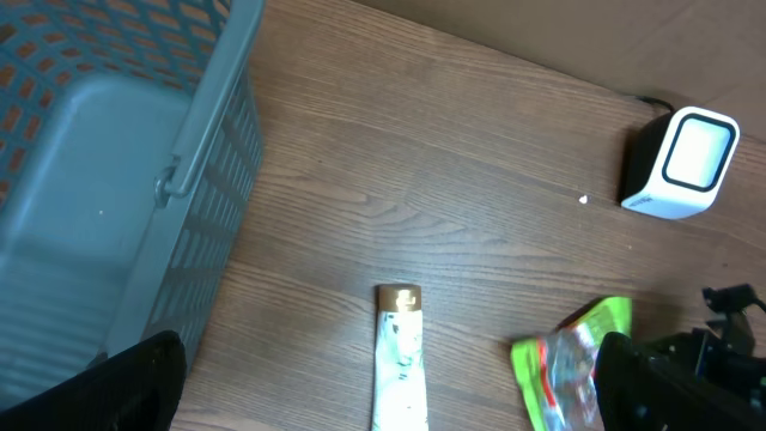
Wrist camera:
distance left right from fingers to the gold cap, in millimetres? Relative to the jaws, the side-to-side position of the gold cap is 14 mm to the right.
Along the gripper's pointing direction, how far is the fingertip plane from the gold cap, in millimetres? Ignoring sideways offset, the gold cap is ahead of the fingertips along the gripper's axis by 276 mm.
